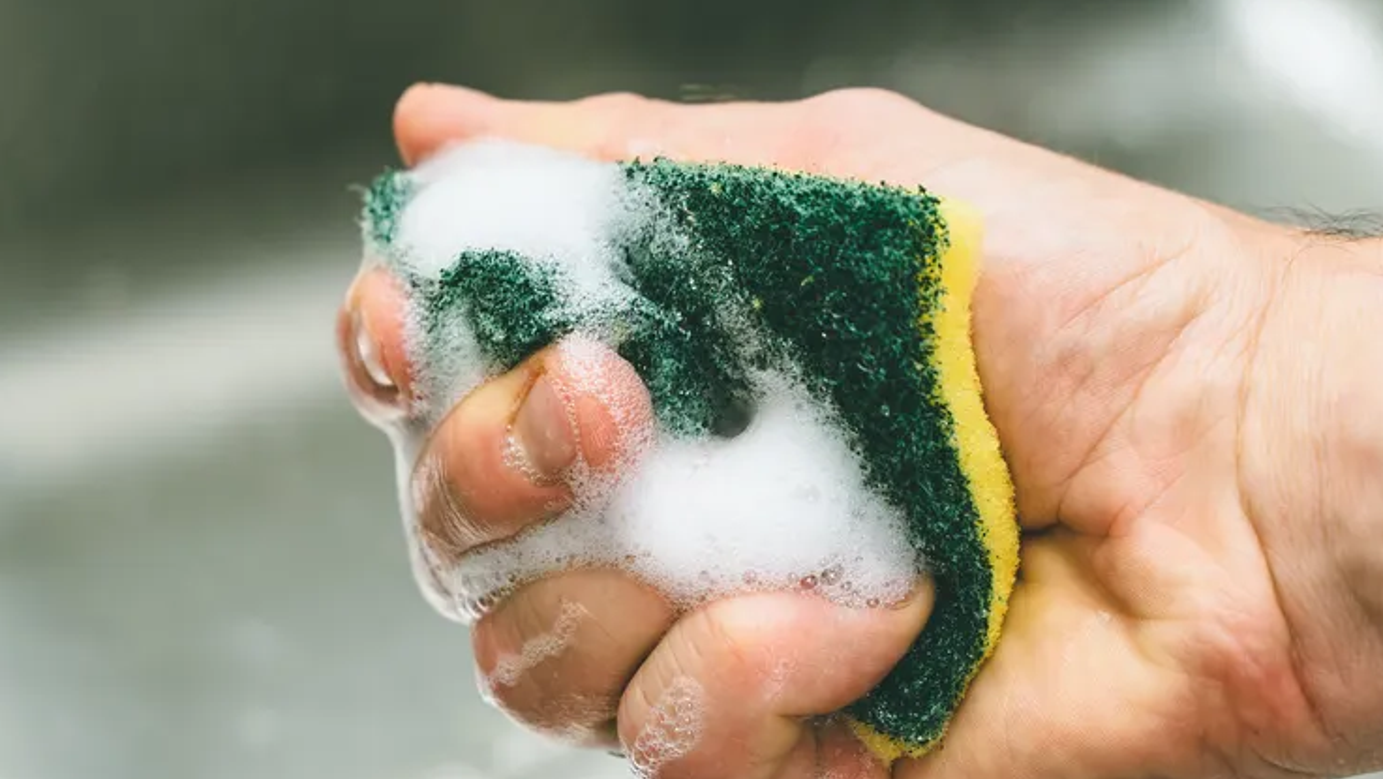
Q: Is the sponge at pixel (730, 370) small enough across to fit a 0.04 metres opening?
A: No.
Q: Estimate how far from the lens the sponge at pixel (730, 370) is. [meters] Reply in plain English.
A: The z-distance from the camera to the sponge at pixel (730, 370) is 0.358 metres.
